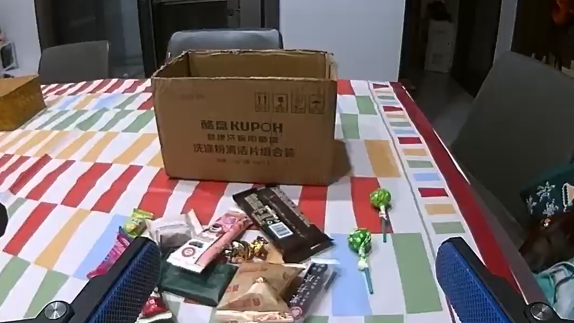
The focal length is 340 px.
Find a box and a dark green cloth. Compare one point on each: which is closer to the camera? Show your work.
Box: at (234, 116), depth: about 40.1 cm
Dark green cloth: at (560, 190), depth: about 49.2 cm
Depths: 40.1 < 49.2
Answer: box
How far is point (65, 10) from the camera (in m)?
1.630
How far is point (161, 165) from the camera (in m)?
0.489
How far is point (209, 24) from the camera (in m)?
3.452
